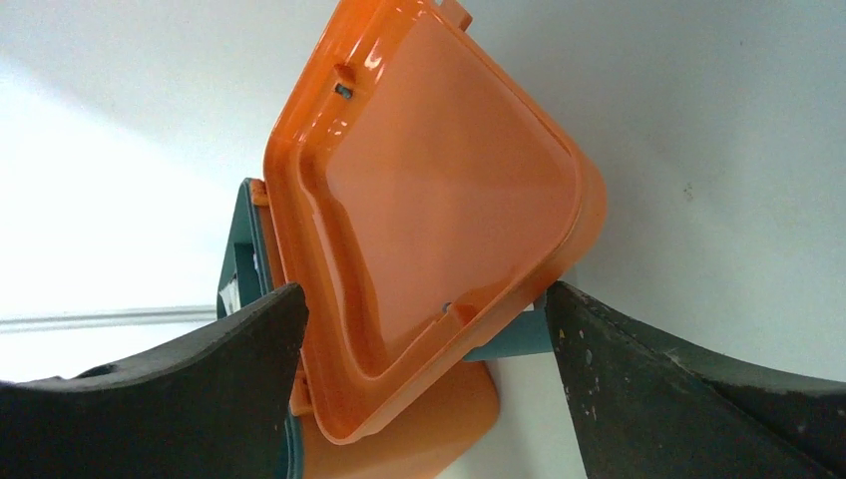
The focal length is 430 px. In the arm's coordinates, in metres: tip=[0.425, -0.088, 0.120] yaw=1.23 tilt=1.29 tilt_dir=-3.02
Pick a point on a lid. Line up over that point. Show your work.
Lid: pixel (436, 190)
Where the gripper would land: (484, 291)
Gap right in the picture ≈ -0.033 m
Gap up in the picture ≈ 0.047 m
Picture right, in the arm's axes = (cos(yaw), sin(yaw)) = (cos(1.23), sin(1.23)) = (0.334, 0.942)
Picture up, in the arm's axes = (-sin(yaw), cos(yaw)) = (-0.942, 0.334)
Move = gap right · picture right + gap up · picture up = -0.033 · (0.334, 0.942) + 0.047 · (-0.942, 0.334) = (-0.055, -0.015) m
Target = tip + move = (0.425, -0.088) + (-0.055, -0.015) = (0.370, -0.103) m
Distance to move = √((-0.055)² + (-0.015)²) = 0.057 m
Lined up before the move (within 0.02 m)? 0.057 ≥ 0.02, so no
